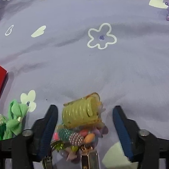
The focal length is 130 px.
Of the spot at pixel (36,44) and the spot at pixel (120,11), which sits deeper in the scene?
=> the spot at pixel (36,44)
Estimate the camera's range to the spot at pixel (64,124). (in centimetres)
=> ~12.0cm
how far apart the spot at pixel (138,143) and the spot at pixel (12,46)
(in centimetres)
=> ~30.8cm
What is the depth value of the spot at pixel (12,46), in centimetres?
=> ~26.5cm
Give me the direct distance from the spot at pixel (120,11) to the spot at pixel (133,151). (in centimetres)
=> ~20.6cm
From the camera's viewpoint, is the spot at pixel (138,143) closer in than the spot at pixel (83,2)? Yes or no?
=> yes
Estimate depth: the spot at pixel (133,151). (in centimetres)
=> ~6.7cm
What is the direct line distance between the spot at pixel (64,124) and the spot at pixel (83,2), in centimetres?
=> ~24.0cm
